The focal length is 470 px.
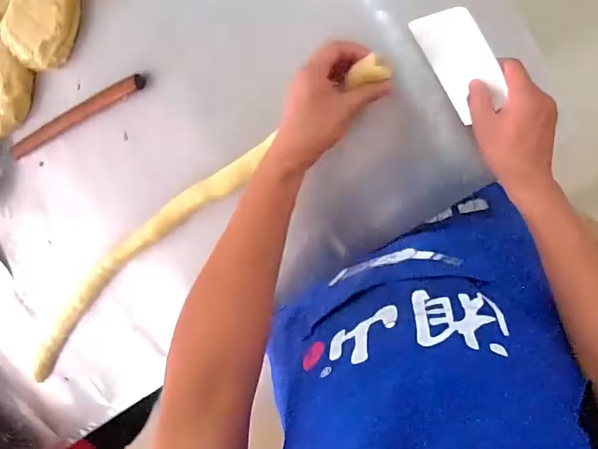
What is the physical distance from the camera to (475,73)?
44.8 cm

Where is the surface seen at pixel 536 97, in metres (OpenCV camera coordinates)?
(0.213, -0.127, 0.392)

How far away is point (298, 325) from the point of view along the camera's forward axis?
0.532m

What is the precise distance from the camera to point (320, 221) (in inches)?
26.45

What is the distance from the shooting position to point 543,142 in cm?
40.1

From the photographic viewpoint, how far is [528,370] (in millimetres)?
320

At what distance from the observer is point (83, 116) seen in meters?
0.639

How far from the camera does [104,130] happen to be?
0.642m

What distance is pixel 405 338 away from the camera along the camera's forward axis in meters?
0.377

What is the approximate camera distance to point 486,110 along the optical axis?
0.430 metres
